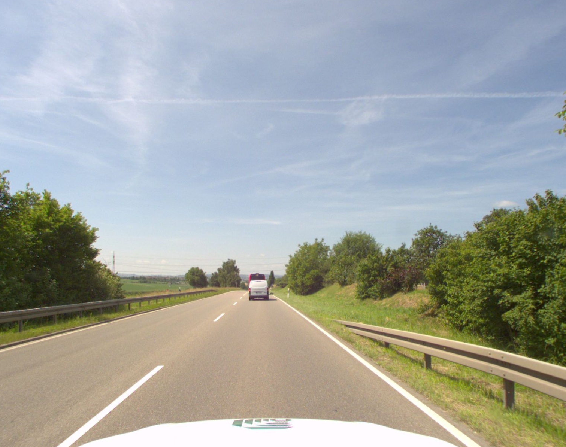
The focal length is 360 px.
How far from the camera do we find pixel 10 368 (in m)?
6.17

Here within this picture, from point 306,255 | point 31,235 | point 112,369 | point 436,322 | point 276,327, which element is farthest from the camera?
point 306,255

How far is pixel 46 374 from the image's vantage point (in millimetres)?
5654

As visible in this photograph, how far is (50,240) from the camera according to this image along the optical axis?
56.6 ft

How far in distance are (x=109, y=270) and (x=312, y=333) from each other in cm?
1992

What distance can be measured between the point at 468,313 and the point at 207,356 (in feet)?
29.0

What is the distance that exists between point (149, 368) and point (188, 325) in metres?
6.78

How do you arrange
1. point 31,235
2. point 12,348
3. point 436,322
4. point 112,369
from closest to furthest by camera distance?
point 112,369 → point 12,348 → point 436,322 → point 31,235

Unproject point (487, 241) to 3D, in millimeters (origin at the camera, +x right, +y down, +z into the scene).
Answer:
(5776, 580, 10871)

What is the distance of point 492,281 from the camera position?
9.82 meters

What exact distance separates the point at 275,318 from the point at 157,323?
16.1 feet

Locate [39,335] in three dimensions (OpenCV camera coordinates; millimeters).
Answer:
(-7279, 3248, 9930)

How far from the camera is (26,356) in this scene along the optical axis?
23.3ft

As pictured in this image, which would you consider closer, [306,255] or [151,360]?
[151,360]

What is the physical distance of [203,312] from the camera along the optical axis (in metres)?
19.1

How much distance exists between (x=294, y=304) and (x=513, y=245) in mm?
15692

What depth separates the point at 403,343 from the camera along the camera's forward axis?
6.73 m

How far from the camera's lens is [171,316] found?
16.6 meters

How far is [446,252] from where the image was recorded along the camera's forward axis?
12.9m

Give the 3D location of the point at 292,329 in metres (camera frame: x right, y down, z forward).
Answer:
(0.28, 3.40, 11.41)

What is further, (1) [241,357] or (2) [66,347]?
(2) [66,347]

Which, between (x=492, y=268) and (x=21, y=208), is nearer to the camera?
(x=492, y=268)

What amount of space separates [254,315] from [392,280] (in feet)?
30.3
